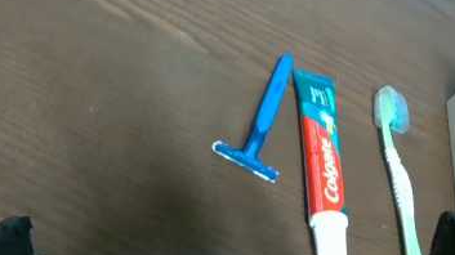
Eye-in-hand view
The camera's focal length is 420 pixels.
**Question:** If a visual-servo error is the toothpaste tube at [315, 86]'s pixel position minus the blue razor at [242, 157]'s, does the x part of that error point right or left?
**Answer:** right

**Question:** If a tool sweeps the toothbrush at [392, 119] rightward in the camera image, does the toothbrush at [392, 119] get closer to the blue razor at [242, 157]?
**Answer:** no

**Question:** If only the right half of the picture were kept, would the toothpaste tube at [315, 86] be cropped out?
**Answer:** no

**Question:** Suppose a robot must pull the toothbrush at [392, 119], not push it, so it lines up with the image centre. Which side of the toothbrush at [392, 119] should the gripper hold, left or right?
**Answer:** left

